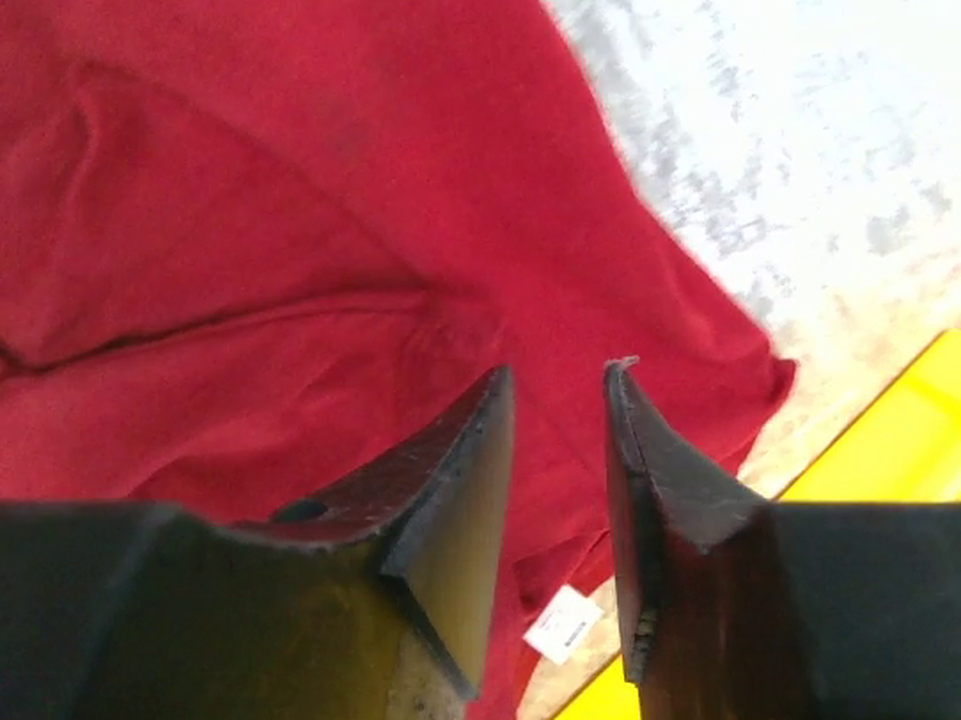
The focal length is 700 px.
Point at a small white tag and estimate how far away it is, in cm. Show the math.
Location: (570, 614)
Edge pixels: (541, 654), (584, 597)
Size in pixels = √((584 − 541)² + (654 − 597)²) = 71 px
Actual size ≈ 2.7 cm
Distance = focal length × actual size / size in pixels = 700 × 2.7 / 71 = 26.6 cm
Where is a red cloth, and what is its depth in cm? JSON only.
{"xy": [312, 180], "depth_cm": 15.4}
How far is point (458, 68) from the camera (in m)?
0.160
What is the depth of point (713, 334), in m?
0.248
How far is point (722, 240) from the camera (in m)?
0.256
